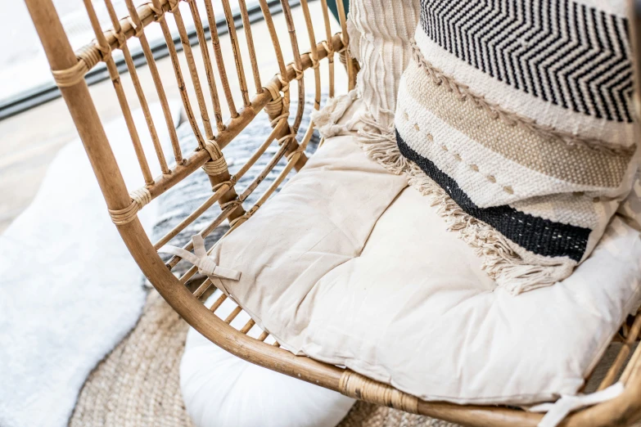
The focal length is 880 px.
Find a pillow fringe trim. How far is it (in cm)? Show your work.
Location: (444, 205)
Opposite edges: (327, 105), (543, 286)
Size in pixels = √((543 − 327)² + (286 − 105)²) = 282 px
Actual size ≈ 45.0 cm
Distance = focal length × actual size ÷ size in pixels = 880 × 45.0 ÷ 282 = 140.4 cm
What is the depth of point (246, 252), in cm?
139.3
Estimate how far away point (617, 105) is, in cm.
114.3
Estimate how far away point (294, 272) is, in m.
1.372
